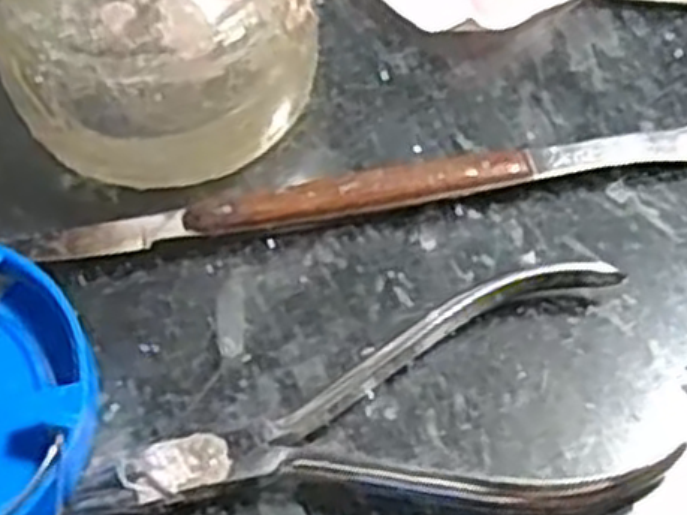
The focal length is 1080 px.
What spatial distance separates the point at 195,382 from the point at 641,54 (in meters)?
0.147

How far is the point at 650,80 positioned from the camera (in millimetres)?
282

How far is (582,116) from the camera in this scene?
10.90 inches

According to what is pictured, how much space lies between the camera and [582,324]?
24.8 cm

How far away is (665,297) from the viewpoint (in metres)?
0.250

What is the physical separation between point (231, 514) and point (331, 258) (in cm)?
6.3

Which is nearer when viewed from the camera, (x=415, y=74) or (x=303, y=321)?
(x=303, y=321)

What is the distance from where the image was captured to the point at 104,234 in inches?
10.19

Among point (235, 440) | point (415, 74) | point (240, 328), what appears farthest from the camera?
point (415, 74)

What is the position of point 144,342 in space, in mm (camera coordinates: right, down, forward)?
(-44, 19, 251)

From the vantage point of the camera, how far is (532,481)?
23.1 centimetres

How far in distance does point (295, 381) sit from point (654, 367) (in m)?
0.081

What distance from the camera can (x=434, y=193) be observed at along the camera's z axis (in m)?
0.258

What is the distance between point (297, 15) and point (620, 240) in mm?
95

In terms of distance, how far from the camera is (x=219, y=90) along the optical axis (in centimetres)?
24.5

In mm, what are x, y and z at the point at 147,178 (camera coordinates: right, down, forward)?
(-47, -19, 266)

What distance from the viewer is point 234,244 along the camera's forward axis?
0.262 metres

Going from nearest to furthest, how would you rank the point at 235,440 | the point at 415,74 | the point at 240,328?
the point at 235,440 → the point at 240,328 → the point at 415,74

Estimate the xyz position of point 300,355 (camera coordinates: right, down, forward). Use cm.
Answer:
(-1.0, 2.2, 24.9)

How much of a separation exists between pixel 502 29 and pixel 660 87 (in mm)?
46

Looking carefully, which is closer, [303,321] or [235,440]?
[235,440]

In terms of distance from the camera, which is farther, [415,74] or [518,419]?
[415,74]
